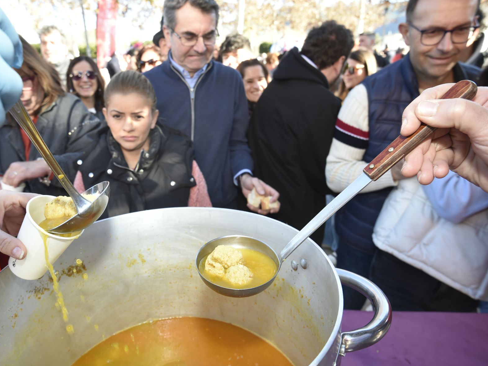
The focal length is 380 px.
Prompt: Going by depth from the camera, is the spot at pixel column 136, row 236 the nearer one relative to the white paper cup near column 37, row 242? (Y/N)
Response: N

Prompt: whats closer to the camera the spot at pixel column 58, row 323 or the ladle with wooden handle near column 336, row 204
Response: The ladle with wooden handle near column 336, row 204

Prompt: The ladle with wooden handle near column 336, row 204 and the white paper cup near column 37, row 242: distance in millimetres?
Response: Approximately 317 mm

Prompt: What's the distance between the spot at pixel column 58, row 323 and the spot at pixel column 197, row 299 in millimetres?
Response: Approximately 203 mm

